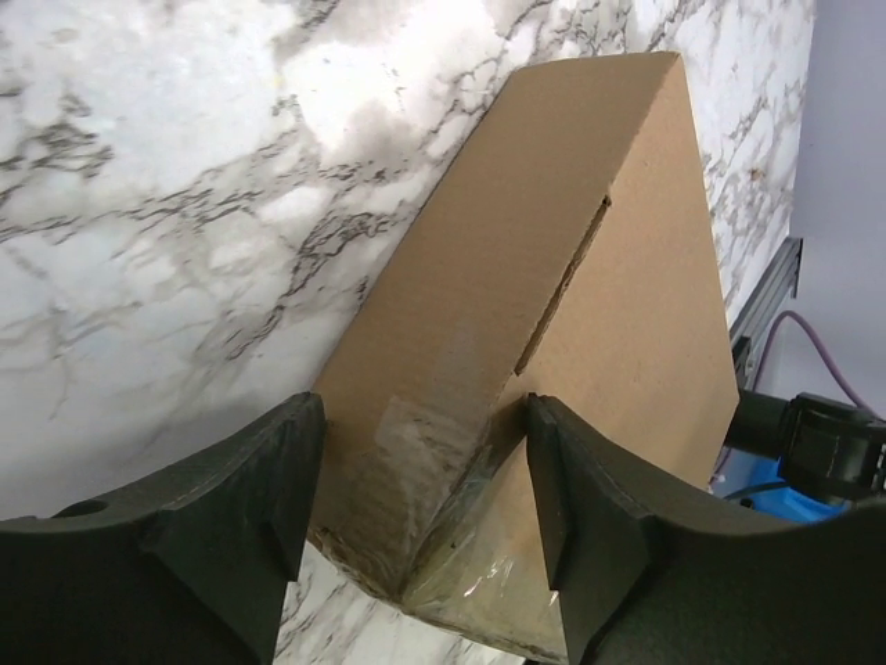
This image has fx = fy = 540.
The off-center distance of the box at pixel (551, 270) from the gripper centerline is 3.5 cm to the right.
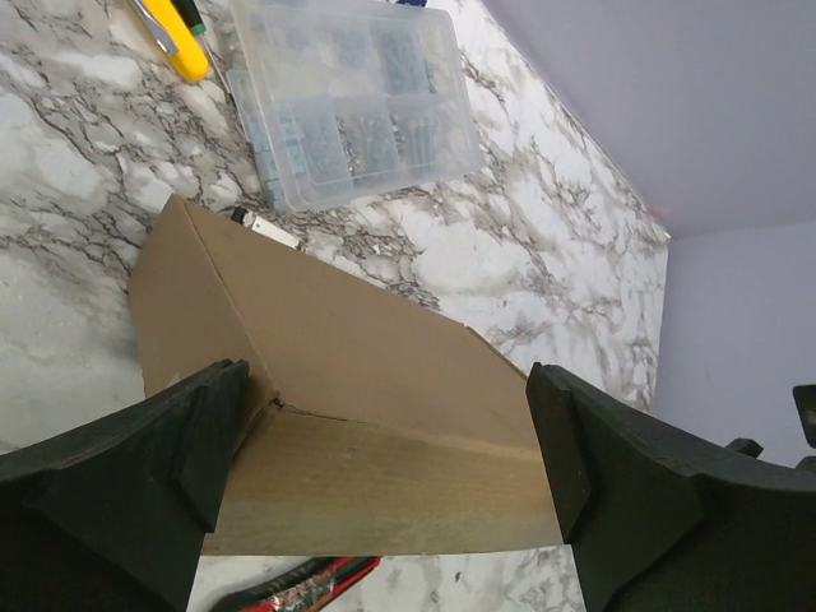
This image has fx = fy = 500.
The off-center distance of the green-handled screwdriver from the gripper centerline is 12.8 cm to the left.
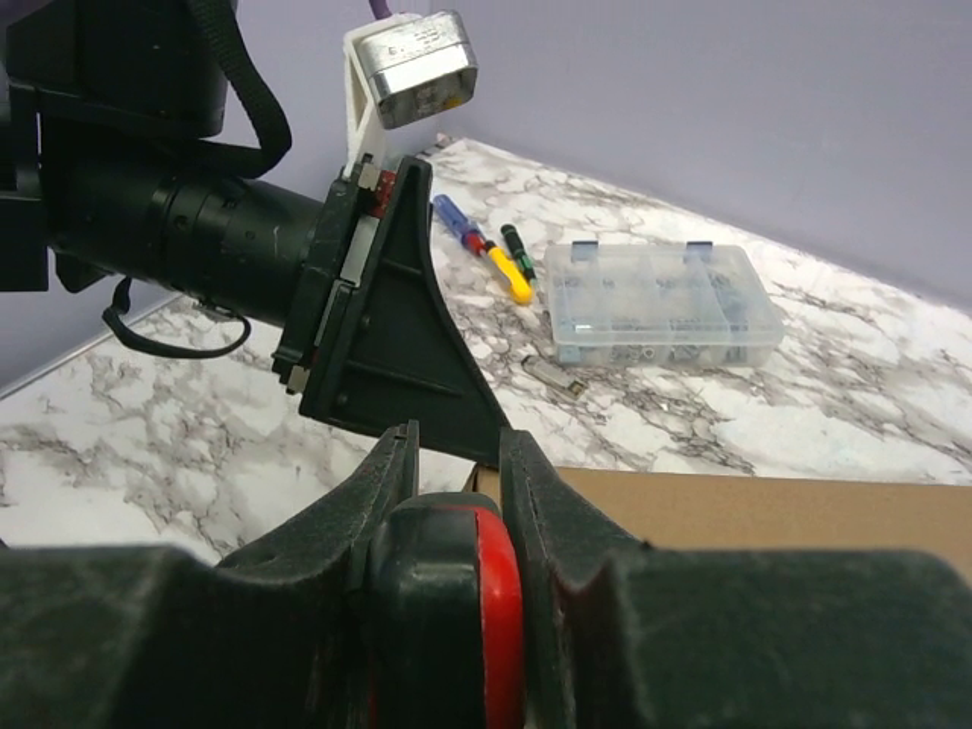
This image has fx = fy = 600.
The off-center distance of the box at pixel (629, 304) from the gripper centerline is 13.1 cm to the right.
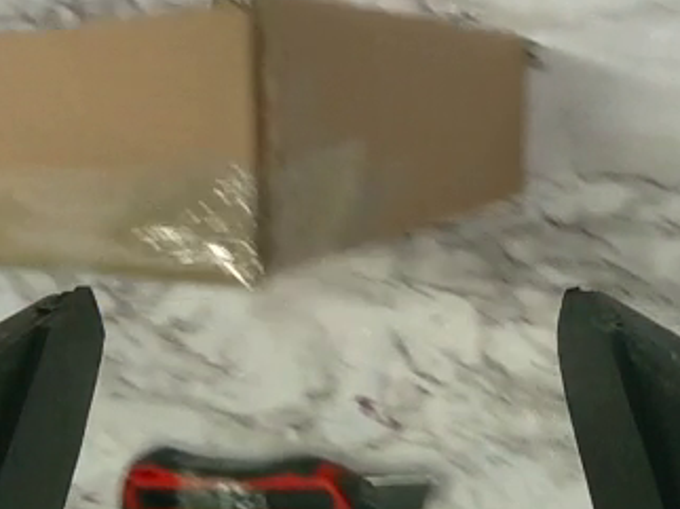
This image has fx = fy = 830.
The off-center distance of the red box cutter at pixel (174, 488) from the gripper centerline is 8.7 cm to the left.
